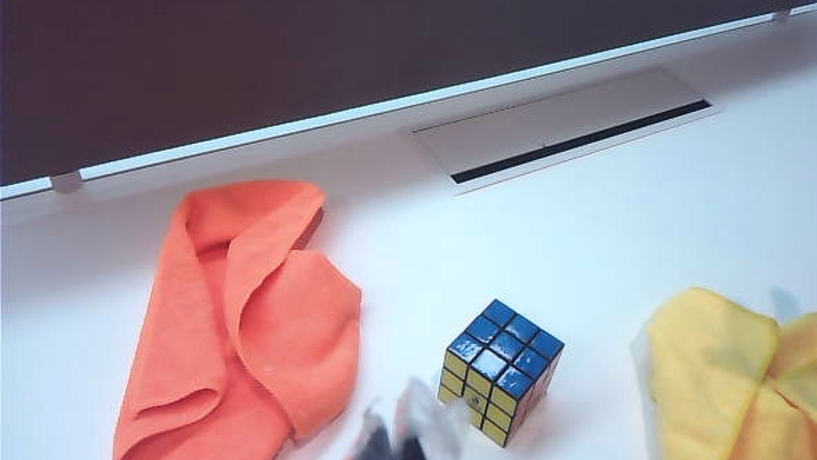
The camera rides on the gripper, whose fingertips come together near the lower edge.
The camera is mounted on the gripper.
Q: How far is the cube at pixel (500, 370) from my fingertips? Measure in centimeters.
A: 30.8
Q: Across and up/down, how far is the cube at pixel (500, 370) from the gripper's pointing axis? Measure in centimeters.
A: right 3.6, down 20.2
